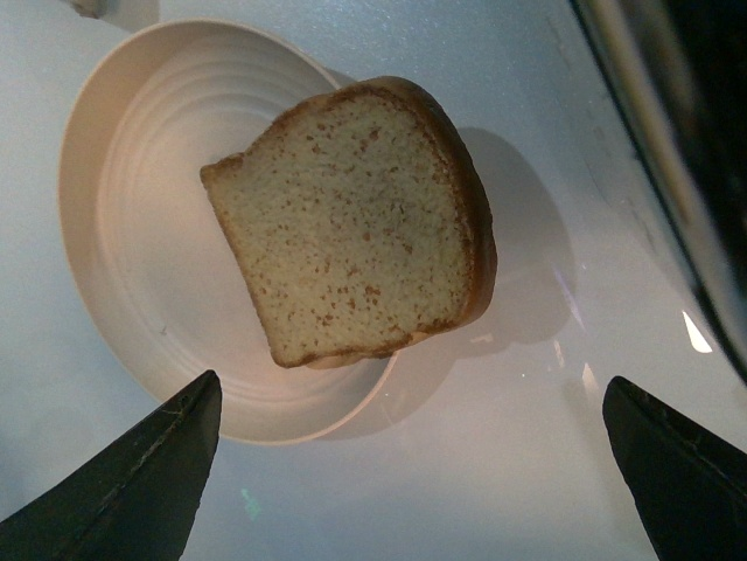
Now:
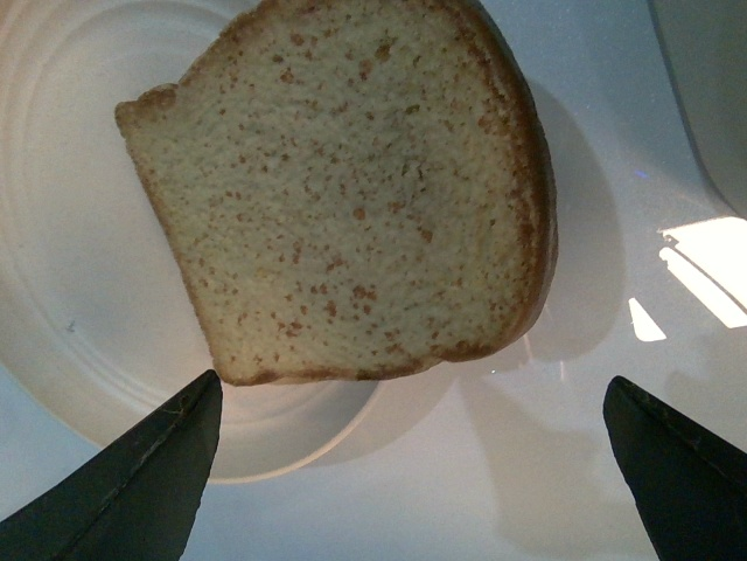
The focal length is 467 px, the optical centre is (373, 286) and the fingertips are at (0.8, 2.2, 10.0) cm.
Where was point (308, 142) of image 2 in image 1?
[331, 190]
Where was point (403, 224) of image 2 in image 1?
[394, 242]
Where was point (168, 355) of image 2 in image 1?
[236, 349]
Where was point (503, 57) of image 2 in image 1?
[446, 137]
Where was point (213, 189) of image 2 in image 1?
[269, 224]
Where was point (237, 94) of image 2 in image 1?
[284, 160]
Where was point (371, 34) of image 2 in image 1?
[366, 124]
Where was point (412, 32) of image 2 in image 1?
[389, 123]
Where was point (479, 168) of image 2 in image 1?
[435, 205]
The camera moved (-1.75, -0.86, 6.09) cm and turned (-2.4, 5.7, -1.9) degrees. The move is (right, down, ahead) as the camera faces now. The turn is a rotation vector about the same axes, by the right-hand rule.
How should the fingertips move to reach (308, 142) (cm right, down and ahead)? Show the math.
In image 1: (331, 190)
Lens distortion: small
Corrected for the turn = (331, 190) rotated by (2.4, -5.7, 1.9) degrees = (287, 166)
Parallax in y = 166 - 142 = 24 px
Pixels from centre = 166 - 286 = -120 px
Depth = (focal length * move down - pixels from centre * move ahead) / parallax = (467 * (-0.86) - (-120) * 6.09) / 24 = (-401.62 - (-730.8)) / 24 = 329.18 / 24 = 13.7 cm
Right of the camera = (x - centre x) * depth / focal length = (308 - 373) * 13.7 / 467 = -1.9 cm
Down from the camera = (y - centre y) * depth / focal length = (142 - 286) * 13.7 / 467 = -4.2 cm
From the fingertips = (right, down, depth) - fingertips = (-1.9, -4.2, 13.7) - (0.8, 2.2, 10.0) = (-2.7, -6.4, 3.7) cm
Between the fingers? no
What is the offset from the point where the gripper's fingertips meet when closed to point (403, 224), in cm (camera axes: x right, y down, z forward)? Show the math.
In image 1: (394, 242)
Lens distortion: small
Corrected for the turn = (394, 242) rotated by (2.4, -5.7, 1.9) degrees = (349, 222)
Parallax in x = 349 - 403 = -54 px
Pixels from centre = 349 - 373 = -24 px
Depth = (focal length * move right - pixels from centre * move ahead) / parallax = (467 * (-1.75) - (-24) * 6.09) / (-54) = (-817.25 - (-146.16)) / (-54) = -671.09 / (-54) = 12.4 cm
Right of the camera = (x - centre x) * depth / focal length = (403 - 373) * 12.4 / 467 = 0.8 cm
Down from the camera = (y - centre y) * depth / focal length = (224 - 286) * 12.4 / 467 = -1.6 cm
From the fingertips = (right, down, depth) - fingertips = (0.8, -1.6, 12.4) - (0.8, 2.2, 10.0) = (0.0, -3.8, 2.4) cm
Between the fingers? no
